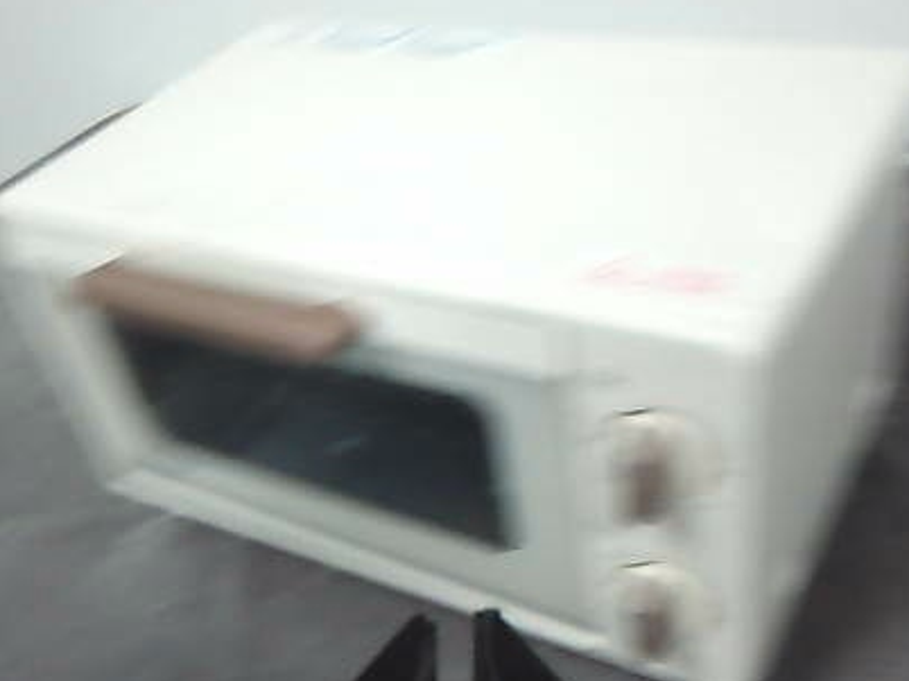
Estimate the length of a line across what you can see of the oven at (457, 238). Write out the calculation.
True span ≈ 27.3 cm
Edges: (342, 572), (526, 39)
Apparent span = √((526 - 342)² + (572 - 39)²) = 564 px
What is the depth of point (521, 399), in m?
0.358
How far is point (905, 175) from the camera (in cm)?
40.7
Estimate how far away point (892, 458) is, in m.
0.521
